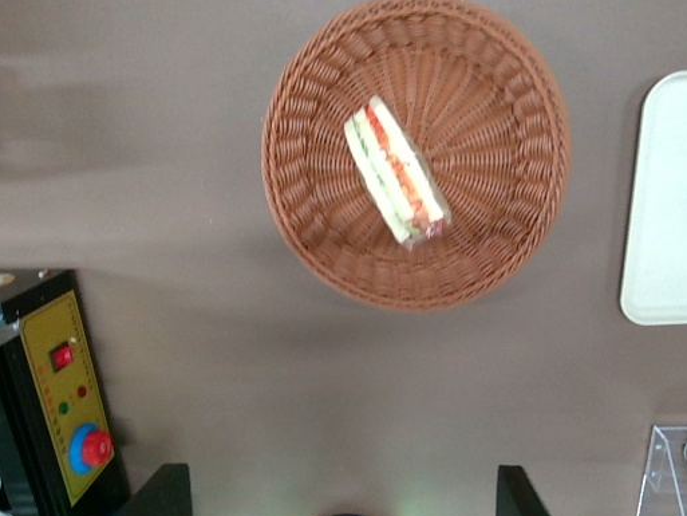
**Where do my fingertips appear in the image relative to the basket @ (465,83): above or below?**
In the image, the fingertips are below the basket @ (465,83).

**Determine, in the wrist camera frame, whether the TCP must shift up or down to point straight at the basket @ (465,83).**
Needs to go up.

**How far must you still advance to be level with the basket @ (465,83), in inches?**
14.9 inches more.

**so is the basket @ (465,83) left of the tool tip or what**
no

